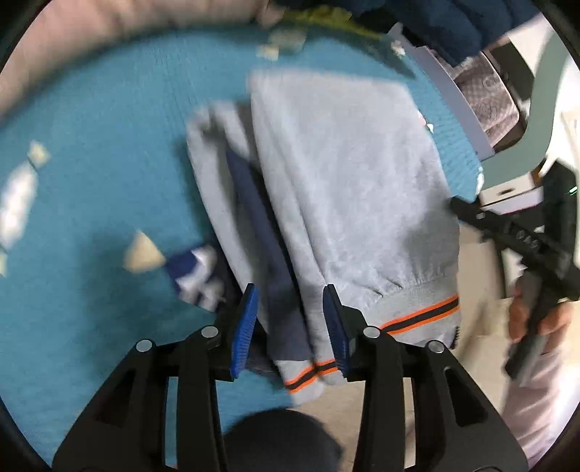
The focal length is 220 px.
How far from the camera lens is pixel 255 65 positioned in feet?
0.79

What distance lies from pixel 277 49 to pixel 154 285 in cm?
36.2

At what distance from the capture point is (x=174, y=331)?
0.573 feet

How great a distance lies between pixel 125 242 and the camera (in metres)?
0.17

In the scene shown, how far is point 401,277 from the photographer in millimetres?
182

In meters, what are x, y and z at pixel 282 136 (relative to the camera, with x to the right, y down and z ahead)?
(-0.005, -0.072, 0.155)

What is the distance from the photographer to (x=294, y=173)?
158 millimetres

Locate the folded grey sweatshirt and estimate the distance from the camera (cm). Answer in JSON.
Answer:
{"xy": [348, 189], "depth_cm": 17.5}

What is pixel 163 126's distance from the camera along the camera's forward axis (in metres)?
0.19

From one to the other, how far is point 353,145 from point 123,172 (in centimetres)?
21.7

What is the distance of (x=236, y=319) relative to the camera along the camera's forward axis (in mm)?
92

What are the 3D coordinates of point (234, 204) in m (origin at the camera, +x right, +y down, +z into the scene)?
(-0.045, -0.024, 0.180)

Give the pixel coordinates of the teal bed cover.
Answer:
[90,181]

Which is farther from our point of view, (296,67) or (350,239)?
(296,67)

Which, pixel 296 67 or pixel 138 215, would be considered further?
pixel 296 67

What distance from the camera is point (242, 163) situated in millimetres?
162

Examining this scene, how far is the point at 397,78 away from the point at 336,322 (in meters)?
0.55

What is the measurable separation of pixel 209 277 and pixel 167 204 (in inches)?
3.07
